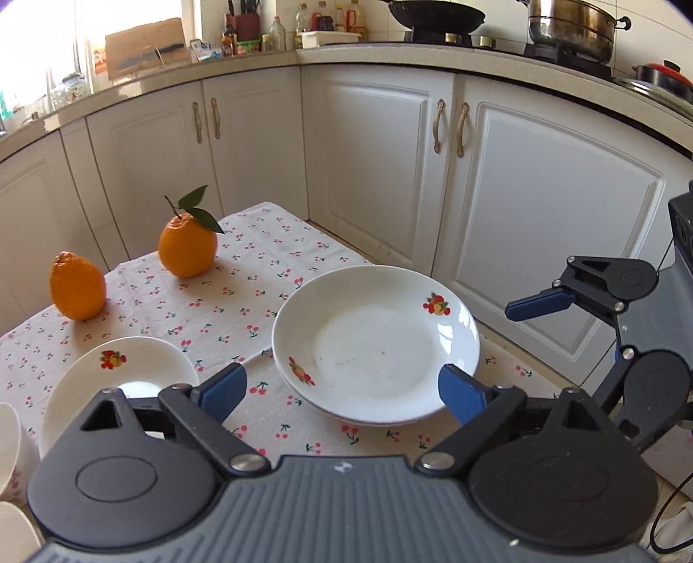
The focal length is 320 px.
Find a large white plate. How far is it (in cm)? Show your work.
Location: (362, 344)
Opposite edges: (272, 343), (479, 346)
Size in the image = √((479 − 272)² + (346 − 343)²) = 207 px
True size ≈ 17.9 cm
Depth = focal length × true size / size in the image = 320 × 17.9 / 207 = 27.7 cm
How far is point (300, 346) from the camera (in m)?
0.296
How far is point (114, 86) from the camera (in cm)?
57.9
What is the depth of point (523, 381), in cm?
27.1
